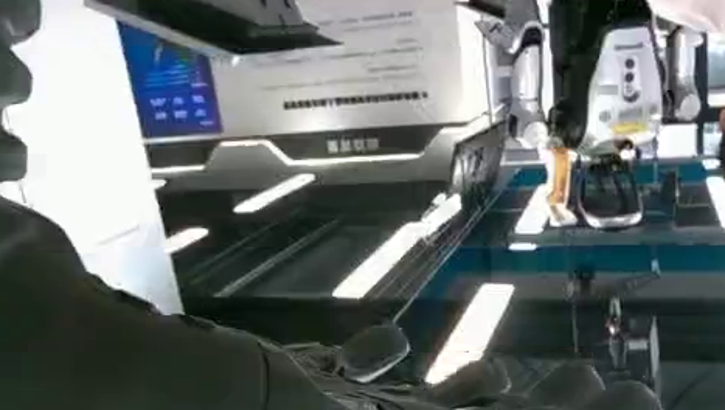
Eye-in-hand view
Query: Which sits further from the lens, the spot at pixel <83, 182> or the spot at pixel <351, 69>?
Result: My answer is the spot at pixel <351, 69>.
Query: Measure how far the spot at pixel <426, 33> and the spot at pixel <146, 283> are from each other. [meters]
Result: Around 4.66 m, point to point.
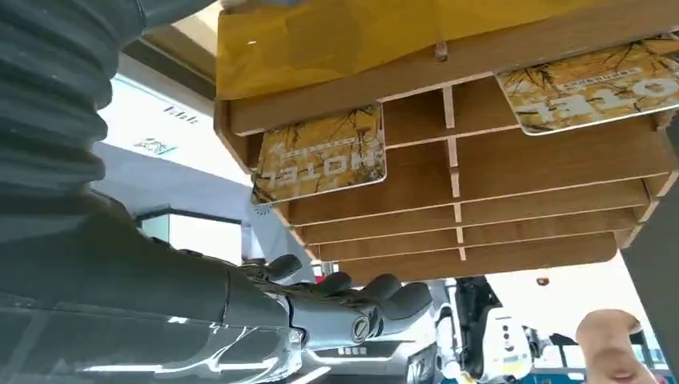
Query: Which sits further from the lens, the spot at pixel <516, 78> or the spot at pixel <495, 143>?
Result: My answer is the spot at pixel <495, 143>.
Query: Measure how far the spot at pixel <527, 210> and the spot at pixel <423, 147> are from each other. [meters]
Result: Around 0.07 m, point to point.
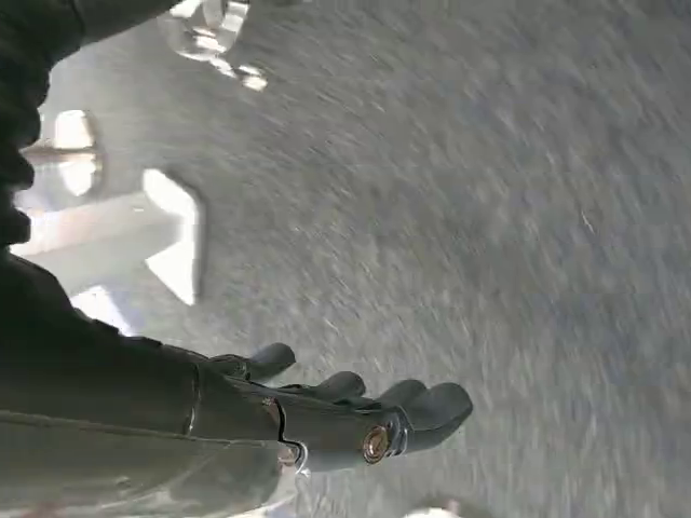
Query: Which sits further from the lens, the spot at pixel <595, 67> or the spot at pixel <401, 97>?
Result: My answer is the spot at pixel <401, 97>.
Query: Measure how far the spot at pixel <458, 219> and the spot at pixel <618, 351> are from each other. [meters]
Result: Around 0.30 m, point to point.
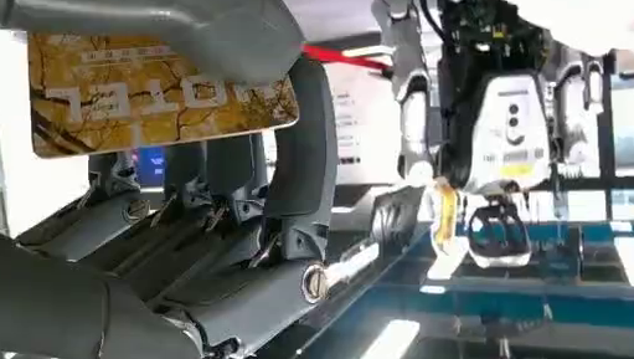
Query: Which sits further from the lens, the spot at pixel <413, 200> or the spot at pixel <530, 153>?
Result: My answer is the spot at pixel <413, 200>.
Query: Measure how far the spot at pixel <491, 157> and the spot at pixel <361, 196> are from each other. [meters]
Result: Around 5.80 m, point to point.
